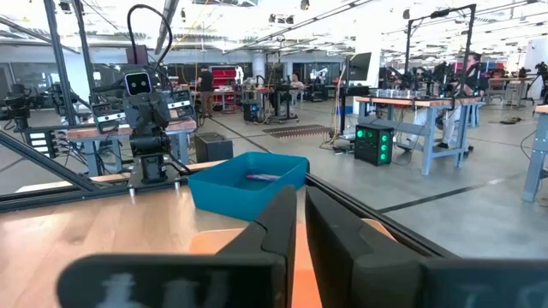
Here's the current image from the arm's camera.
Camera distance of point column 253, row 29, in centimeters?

Around 550 cm.

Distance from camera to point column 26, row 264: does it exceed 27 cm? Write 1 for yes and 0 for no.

1

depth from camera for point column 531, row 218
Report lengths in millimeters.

Around 2153 mm.

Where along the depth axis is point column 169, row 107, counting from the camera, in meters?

Around 0.59 m.

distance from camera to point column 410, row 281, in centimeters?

Around 4 cm.

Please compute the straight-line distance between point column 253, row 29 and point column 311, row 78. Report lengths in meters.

Around 1.52 m.

